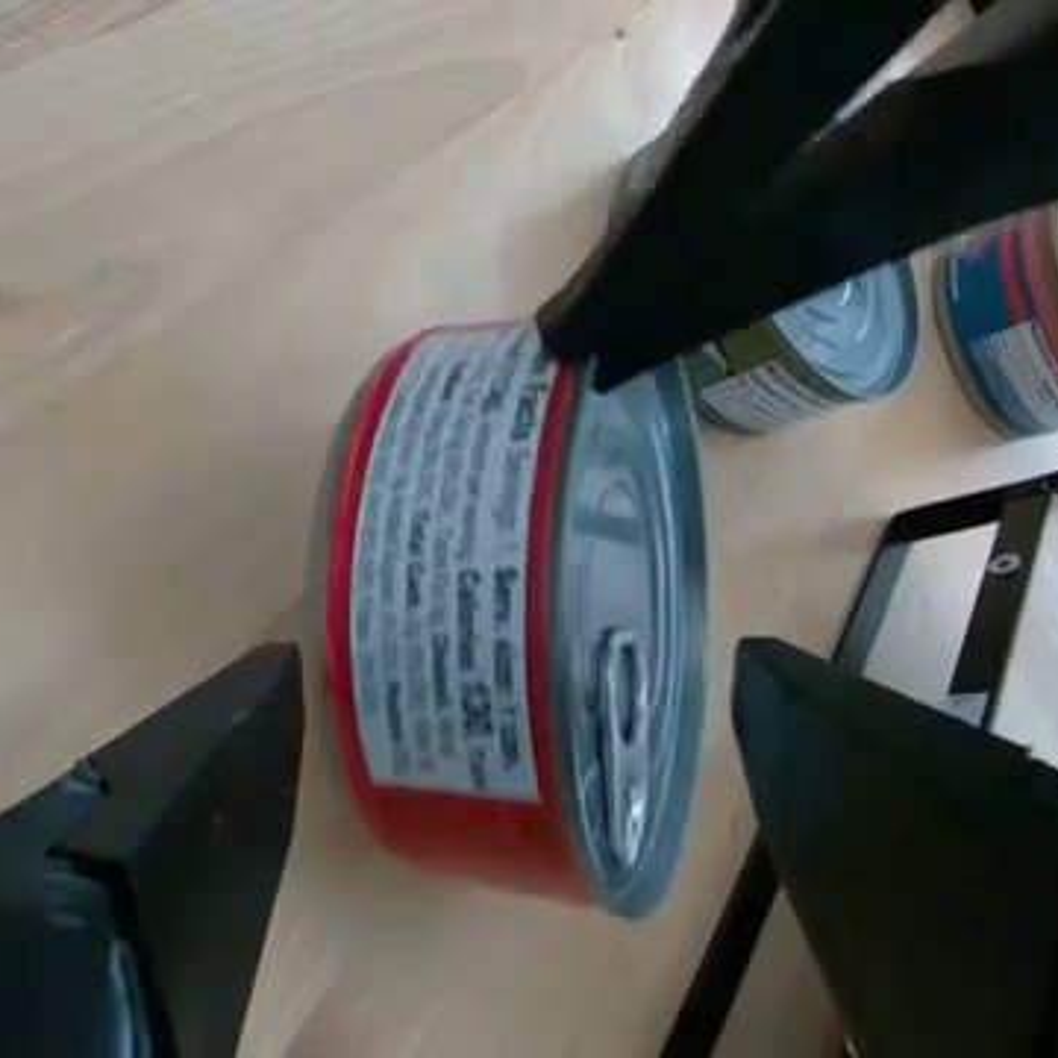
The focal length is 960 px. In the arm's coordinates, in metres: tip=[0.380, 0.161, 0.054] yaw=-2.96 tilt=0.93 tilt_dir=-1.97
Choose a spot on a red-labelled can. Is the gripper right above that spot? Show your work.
Red-labelled can: at (480, 615)
Spot straight below the gripper: (516, 694)
Error right in the picture ≈ -0.007 m
Error up in the picture ≈ 0.007 m
Picture right, in the arm's axes = (cos(yaw), sin(yaw)) = (cos(-2.96), sin(-2.96)) = (-0.984, -0.181)
Picture up, in the arm's axes = (-sin(yaw), cos(yaw)) = (0.181, -0.984)
Move = error right * picture right + error up * picture up = -0.007 * (-0.984, -0.181) + 0.007 * (0.181, -0.984) = (0.008, -0.006) m
Target = tip + move = (0.380, 0.161) + (0.008, -0.006) = (0.388, 0.155) m
Length of the move = sqrt(0.008^2 + (-0.006)^2) = 0.010 m
Lined up (within 0.02 m)? 0.010 < 0.02, so yes
